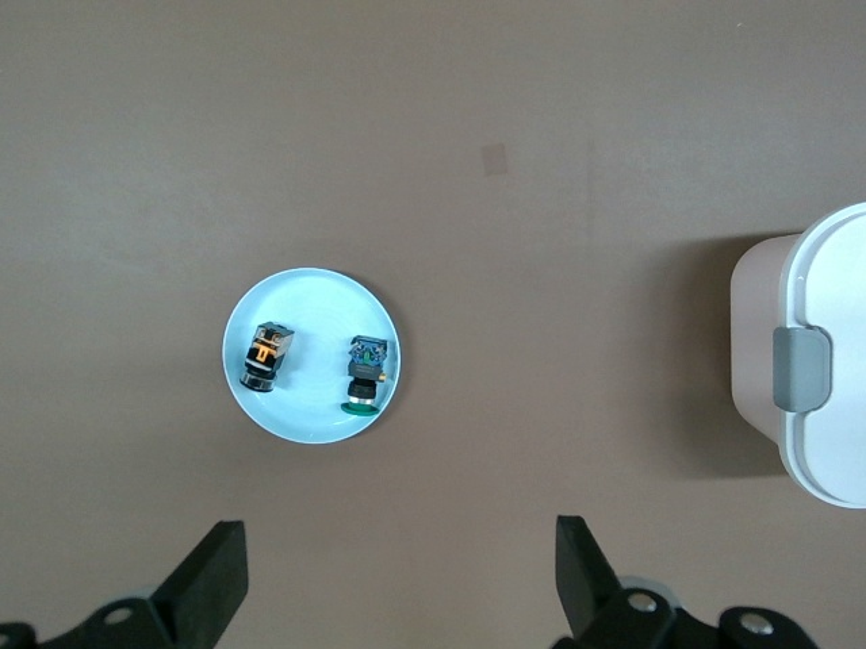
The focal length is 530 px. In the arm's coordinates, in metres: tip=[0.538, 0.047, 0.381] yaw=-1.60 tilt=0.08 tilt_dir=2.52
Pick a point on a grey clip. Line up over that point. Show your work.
Grey clip: pixel (801, 368)
Where the gripper would land: (443, 333)
Error right in the image ≈ 0.269 m
Error up in the image ≈ -0.004 m
Image right, in the arm's axes = (cos(yaw), sin(yaw)) = (cos(-1.60), sin(-1.60)) = (-0.029, -1.000)
Image up, in the arm's axes = (-sin(yaw), cos(yaw)) = (1.000, -0.029)
Move = error right × image right + error up × image up = 0.269 × (-0.029, -1.000) + (-0.004) × (1.000, -0.029) = (-0.012, -0.269) m
New position = tip + move = (0.538, 0.047) + (-0.012, -0.269) = (0.526, -0.222) m
Distance to move = √((-0.012)² + (-0.269)²) = 0.269 m
Lined up before moving (within 0.02 m)? 0.269 ≥ 0.02, so no
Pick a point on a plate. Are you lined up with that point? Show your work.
Plate: pixel (311, 287)
Where the gripper would land: (443, 333)
Error right in the image ≈ -0.136 m
Error up in the image ≈ 0.051 m
Image right, in the arm's axes = (cos(yaw), sin(yaw)) = (cos(-1.60), sin(-1.60)) = (-0.029, -1.000)
Image up, in the arm's axes = (-sin(yaw), cos(yaw)) = (1.000, -0.029)
Move = error right × image right + error up × image up = -0.136 × (-0.029, -1.000) + 0.051 × (1.000, -0.029) = (0.055, 0.135) m
New position = tip + move = (0.538, 0.047) + (0.055, 0.135) = (0.593, 0.182) m
Distance to move = √(0.055² + 0.135²) = 0.146 m
Lined up (within 0.02 m)? 0.146 ≥ 0.02, so no
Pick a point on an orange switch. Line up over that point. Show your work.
Orange switch: pixel (264, 358)
Where the gripper would land: (443, 333)
Error right in the image ≈ -0.177 m
Error up in the image ≈ -0.017 m
Image right, in the arm's axes = (cos(yaw), sin(yaw)) = (cos(-1.60), sin(-1.60)) = (-0.029, -1.000)
Image up, in the arm's axes = (-sin(yaw), cos(yaw)) = (1.000, -0.029)
Move = error right × image right + error up × image up = -0.177 × (-0.029, -1.000) + (-0.017) × (1.000, -0.029) = (-0.012, 0.177) m
New position = tip + move = (0.538, 0.047) + (-0.012, 0.177) = (0.526, 0.224) m
Distance to move = √((-0.012)² + 0.177²) = 0.177 m
Lined up before moving (within 0.02 m)? 0.177 ≥ 0.02, so no
